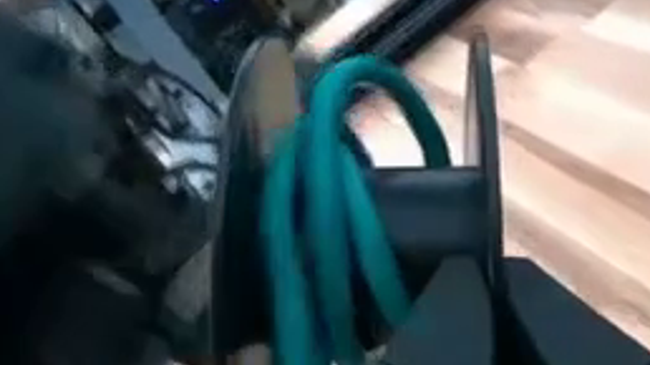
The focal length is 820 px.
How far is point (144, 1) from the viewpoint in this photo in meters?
2.175

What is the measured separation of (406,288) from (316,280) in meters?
0.013

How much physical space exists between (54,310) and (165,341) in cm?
2.5

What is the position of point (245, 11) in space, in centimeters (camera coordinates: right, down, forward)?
(-24.3, -54.4, 261.3)

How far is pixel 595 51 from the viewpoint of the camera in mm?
520

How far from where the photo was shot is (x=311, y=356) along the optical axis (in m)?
0.111

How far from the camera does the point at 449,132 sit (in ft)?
1.794

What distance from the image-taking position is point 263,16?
263.8 centimetres

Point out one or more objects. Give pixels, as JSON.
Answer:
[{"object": "dark green wire", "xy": [328, 215]}]

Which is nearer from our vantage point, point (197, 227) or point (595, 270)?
point (197, 227)

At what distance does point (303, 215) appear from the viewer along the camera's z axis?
0.116 m

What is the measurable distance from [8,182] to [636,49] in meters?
0.436

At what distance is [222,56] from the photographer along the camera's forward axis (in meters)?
2.631

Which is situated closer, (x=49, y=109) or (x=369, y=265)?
(x=369, y=265)

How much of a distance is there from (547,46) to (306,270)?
48.0cm

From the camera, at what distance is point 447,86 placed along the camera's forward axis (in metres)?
0.596

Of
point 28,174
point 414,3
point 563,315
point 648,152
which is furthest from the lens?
point 414,3

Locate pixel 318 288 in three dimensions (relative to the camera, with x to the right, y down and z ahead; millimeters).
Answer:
(-1, 14, 114)
